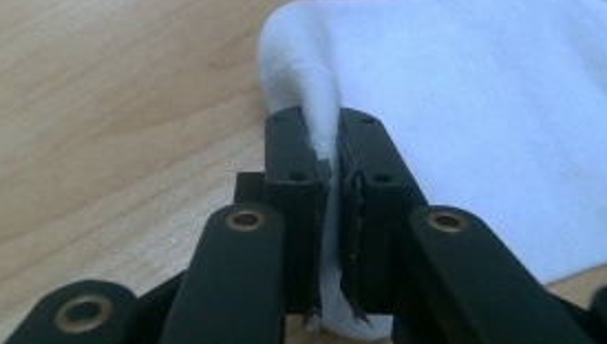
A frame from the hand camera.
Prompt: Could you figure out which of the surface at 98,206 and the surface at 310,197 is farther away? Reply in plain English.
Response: As for the surface at 98,206 and the surface at 310,197, the farther away is the surface at 98,206.

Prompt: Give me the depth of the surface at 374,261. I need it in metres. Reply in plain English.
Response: The distance between the camera and the surface at 374,261 comes out to 0.082 m.

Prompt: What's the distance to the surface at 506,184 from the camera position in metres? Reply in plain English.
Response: The distance between the camera and the surface at 506,184 comes out to 0.105 m.

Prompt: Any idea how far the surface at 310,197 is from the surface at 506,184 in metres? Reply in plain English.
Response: Straight-line distance, the surface at 310,197 to the surface at 506,184: 0.050 m.

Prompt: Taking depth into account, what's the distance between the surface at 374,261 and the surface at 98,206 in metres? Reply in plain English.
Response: The surface at 98,206 lies at a distance from the surface at 374,261 of about 0.067 m.

